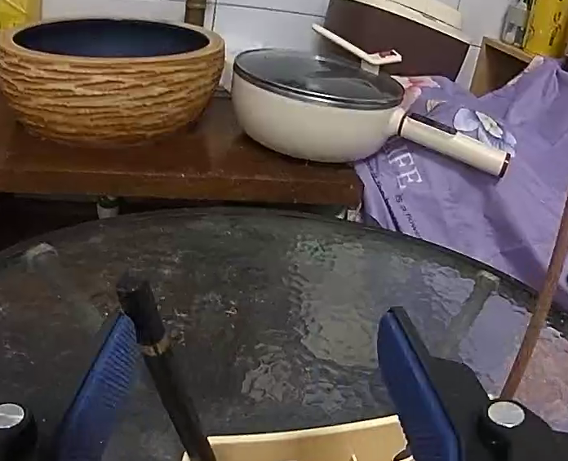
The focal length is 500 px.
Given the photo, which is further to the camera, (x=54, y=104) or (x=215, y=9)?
(x=215, y=9)

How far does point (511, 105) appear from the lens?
0.959m

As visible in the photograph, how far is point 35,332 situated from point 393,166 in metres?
0.590

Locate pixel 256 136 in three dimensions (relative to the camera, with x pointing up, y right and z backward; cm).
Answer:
(14.6, -4.2, -77.3)

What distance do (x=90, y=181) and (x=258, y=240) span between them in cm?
25.7

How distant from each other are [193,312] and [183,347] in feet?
0.156

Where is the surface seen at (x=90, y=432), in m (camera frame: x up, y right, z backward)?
(-0.040, -0.036, -0.086)

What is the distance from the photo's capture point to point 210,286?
0.501m

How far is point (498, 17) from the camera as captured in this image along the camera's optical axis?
1.147m

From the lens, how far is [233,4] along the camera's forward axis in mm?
1002

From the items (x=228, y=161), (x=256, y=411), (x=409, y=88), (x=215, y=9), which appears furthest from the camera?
(x=215, y=9)

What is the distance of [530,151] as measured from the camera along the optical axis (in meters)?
0.822

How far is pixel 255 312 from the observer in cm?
47.7

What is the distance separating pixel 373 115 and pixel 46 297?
1.677 feet

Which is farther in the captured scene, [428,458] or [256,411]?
[256,411]

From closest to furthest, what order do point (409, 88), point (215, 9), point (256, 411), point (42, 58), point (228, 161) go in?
point (256, 411) < point (42, 58) < point (228, 161) < point (409, 88) < point (215, 9)

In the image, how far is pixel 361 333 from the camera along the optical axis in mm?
473

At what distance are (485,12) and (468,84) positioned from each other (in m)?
0.202

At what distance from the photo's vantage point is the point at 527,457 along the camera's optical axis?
7.0cm

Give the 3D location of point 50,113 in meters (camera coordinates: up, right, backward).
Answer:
(0.163, -0.332, -0.642)

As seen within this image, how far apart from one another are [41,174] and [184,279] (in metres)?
0.293

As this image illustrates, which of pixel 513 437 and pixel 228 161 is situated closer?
pixel 513 437

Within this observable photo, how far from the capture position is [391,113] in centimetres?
73.7
